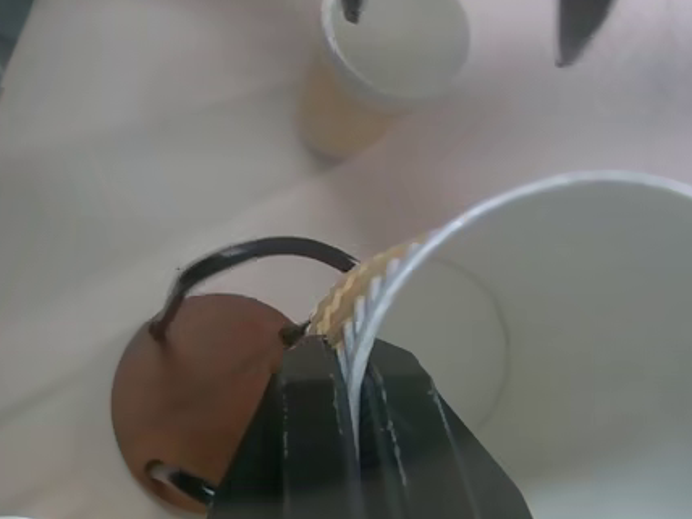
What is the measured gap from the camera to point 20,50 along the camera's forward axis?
1.010 ft

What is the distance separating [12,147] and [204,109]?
0.10m

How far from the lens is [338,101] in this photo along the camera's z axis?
11.95 inches

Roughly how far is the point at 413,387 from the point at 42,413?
249 mm

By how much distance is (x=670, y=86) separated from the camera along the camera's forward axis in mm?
471

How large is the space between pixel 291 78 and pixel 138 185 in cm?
10.9

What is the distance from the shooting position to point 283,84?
0.36 meters

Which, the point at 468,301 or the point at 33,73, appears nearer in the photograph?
the point at 468,301

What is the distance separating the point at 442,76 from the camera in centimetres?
30.1

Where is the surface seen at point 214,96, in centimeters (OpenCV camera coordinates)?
(-7.1, -8.8, 34.2)

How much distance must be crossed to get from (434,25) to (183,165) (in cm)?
13.9

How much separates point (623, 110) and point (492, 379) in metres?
0.36

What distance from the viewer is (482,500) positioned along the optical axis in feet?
0.21

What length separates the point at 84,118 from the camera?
0.31m

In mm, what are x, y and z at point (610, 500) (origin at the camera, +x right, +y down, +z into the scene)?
(45, 42, 113)

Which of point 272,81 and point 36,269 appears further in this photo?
point 272,81

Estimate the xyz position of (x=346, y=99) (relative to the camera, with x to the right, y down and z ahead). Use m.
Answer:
(0.000, -0.073, 0.298)

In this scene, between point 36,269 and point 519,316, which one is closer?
point 519,316

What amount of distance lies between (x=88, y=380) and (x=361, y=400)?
0.791ft

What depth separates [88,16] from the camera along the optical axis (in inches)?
12.80

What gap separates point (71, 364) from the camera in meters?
0.28

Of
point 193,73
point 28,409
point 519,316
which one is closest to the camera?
point 519,316

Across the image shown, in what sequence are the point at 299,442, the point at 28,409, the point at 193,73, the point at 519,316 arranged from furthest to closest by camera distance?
1. the point at 193,73
2. the point at 28,409
3. the point at 519,316
4. the point at 299,442
